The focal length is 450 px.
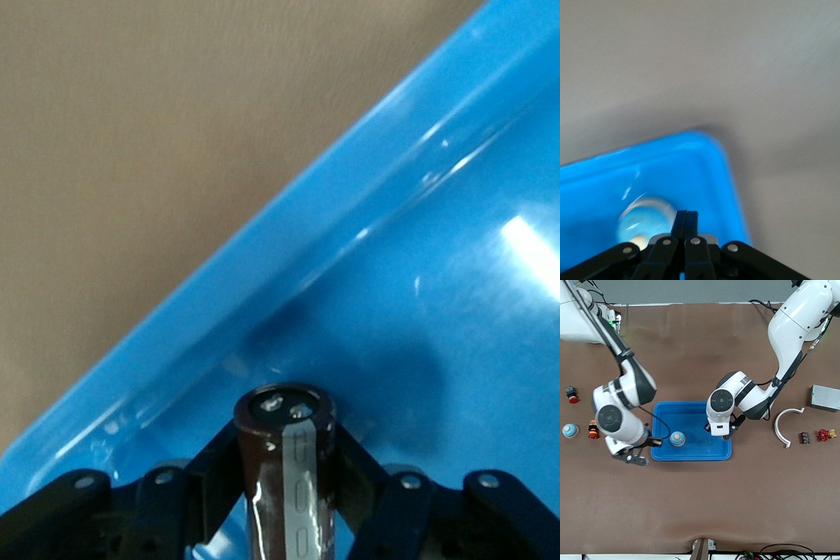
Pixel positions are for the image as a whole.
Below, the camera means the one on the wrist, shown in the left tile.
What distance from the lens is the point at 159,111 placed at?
135 millimetres

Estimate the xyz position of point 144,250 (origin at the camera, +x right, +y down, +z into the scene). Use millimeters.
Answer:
(-43, -9, 147)

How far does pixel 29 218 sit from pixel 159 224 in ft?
0.146

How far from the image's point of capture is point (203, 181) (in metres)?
0.138

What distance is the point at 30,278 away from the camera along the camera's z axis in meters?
0.158

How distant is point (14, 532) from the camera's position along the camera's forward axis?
0.089 meters

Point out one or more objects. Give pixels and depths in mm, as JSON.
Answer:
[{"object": "capacitor", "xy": [286, 478], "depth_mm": 117}]

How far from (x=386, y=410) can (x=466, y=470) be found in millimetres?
34

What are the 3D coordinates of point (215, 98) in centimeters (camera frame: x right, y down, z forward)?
(-1.8, -5.2, 13.1)

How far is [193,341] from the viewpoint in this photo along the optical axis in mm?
116

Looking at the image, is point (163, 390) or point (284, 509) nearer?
point (284, 509)

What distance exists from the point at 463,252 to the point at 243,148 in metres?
0.070

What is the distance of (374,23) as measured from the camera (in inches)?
4.62

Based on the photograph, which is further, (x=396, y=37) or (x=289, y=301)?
(x=289, y=301)

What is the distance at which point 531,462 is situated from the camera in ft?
0.446

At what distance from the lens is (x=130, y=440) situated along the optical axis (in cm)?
16.1

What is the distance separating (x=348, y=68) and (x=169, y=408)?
0.397ft
